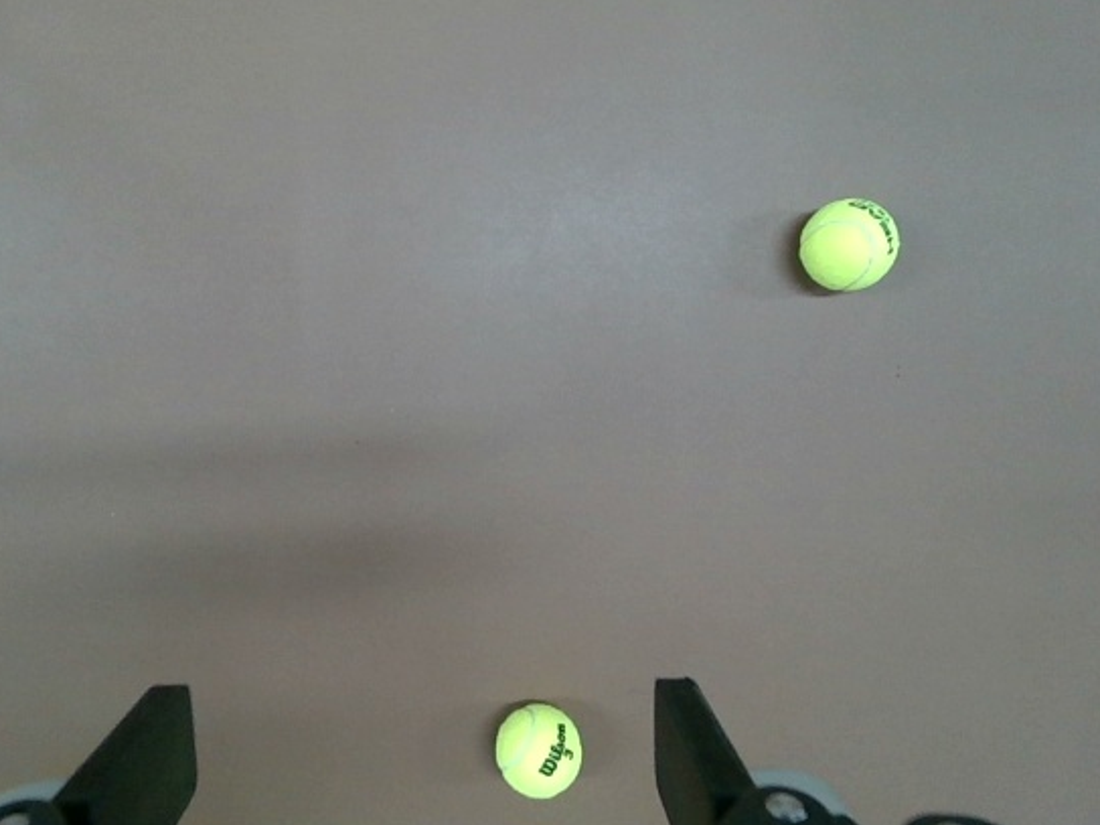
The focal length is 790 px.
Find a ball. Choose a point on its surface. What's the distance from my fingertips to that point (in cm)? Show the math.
Where the fingertips would meet: at (425, 692), depth ≈ 16.4 cm
Ball: at (539, 751), depth ≈ 59.9 cm
Ahead = object depth - fingertip depth = 59.9 - 16.4 = 43.5 cm
Right of the fingertips ≈ 5.9 cm
Down from the fingertips ≈ 20.4 cm
Total distance = √(ahead² + right² + down²) = √(43.5² + 5.9² + 20.4²) = 48.4 cm
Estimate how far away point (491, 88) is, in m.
0.590
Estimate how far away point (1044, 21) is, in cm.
58.9
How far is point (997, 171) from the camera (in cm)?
60.4
